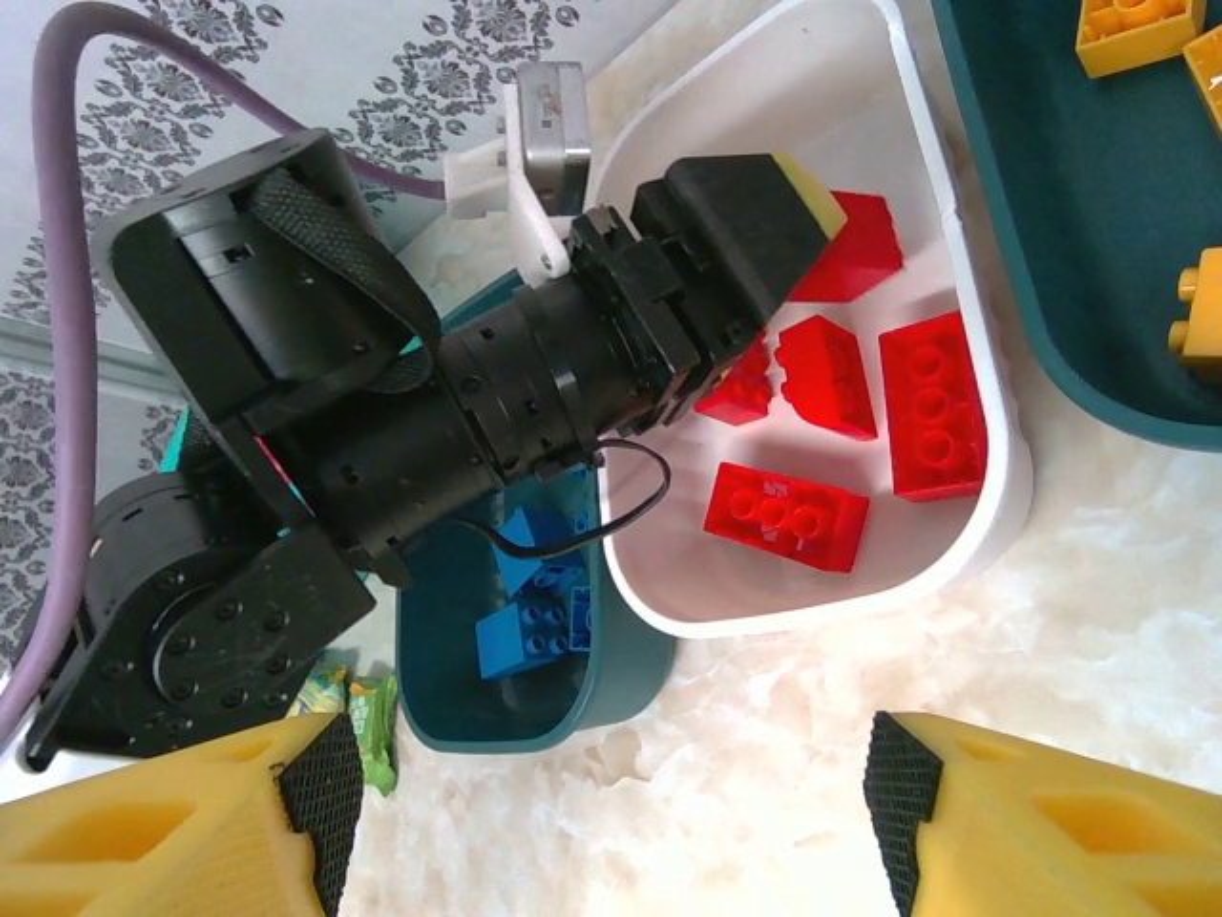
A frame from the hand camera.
the red lego seen at column 799, row 520 est. width = 1.2 inches
point-to-point distance the red lego seen at column 799, row 520–the orange lego seen at column 1121, row 33 = 7.8 inches
camera depth of the dark teal tray seen at column 1100, row 170 = 10.3 inches
